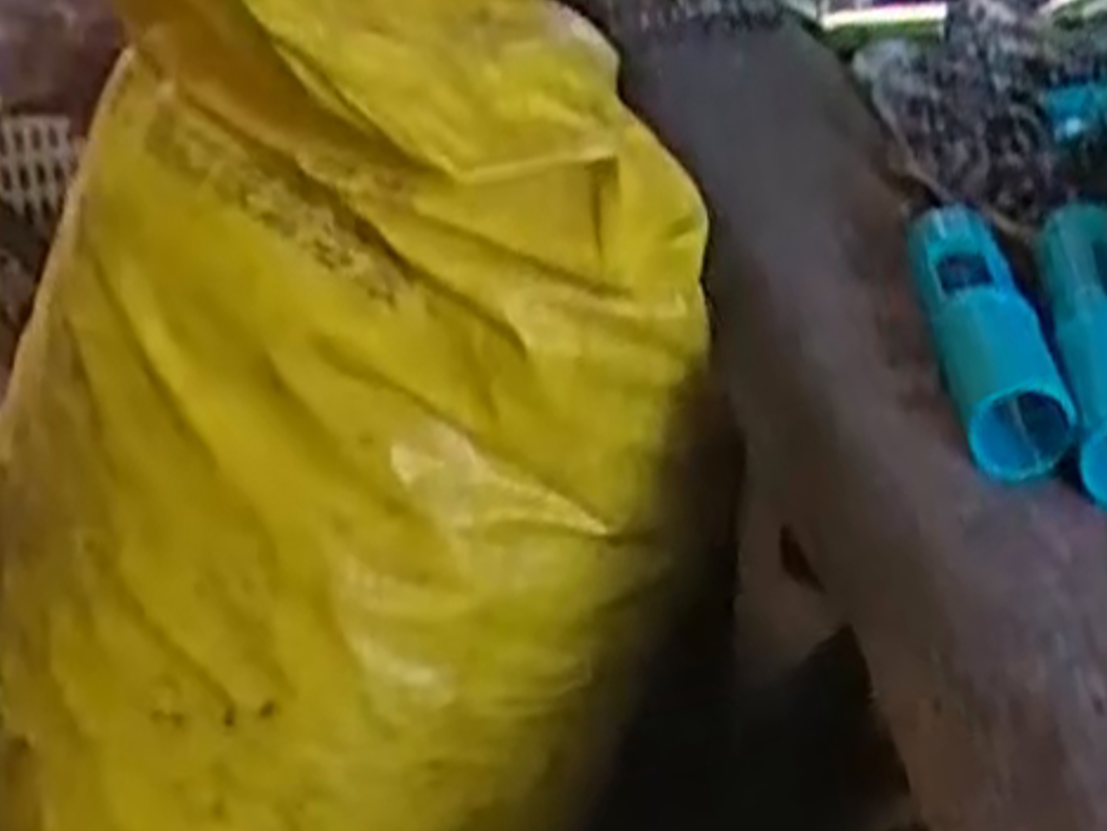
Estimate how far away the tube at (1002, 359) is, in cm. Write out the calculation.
Edge pixels: (939, 208), (1039, 478)
Actual size ≈ 8.3 cm
Apparent size = sqrt((1039 - 939)^2 + (478 - 208)^2) = 288 px
Focal length ≈ 1860 px
Distance from the camera = focal length * actual size / apparent size = 1860 * 8.3 / 288 = 53.6 cm
